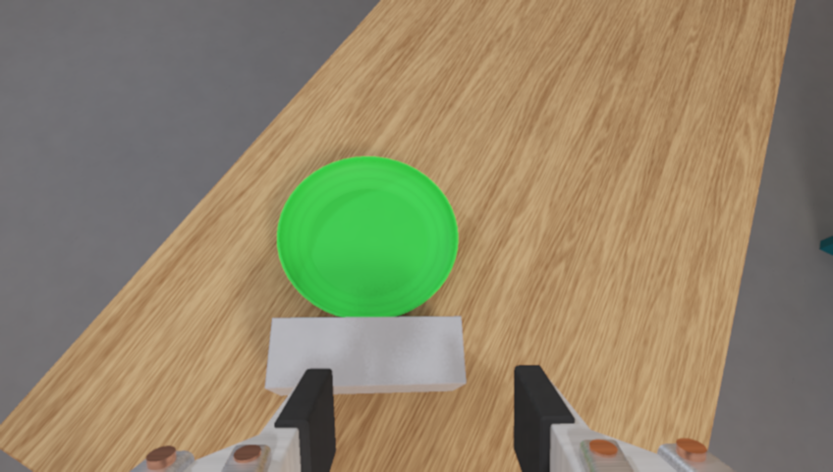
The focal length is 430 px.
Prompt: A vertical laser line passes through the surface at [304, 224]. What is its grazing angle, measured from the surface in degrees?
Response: 69

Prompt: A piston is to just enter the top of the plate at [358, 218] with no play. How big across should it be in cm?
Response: 18.3

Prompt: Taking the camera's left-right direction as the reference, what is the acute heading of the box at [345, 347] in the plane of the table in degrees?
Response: 2

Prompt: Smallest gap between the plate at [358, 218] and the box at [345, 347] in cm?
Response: 0.8

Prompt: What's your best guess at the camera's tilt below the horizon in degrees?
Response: 65

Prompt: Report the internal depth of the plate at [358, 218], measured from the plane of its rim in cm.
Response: 2.1

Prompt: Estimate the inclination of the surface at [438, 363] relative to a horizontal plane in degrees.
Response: 0

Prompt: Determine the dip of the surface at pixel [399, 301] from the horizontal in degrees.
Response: 25

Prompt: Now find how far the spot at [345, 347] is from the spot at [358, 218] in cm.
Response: 16.6

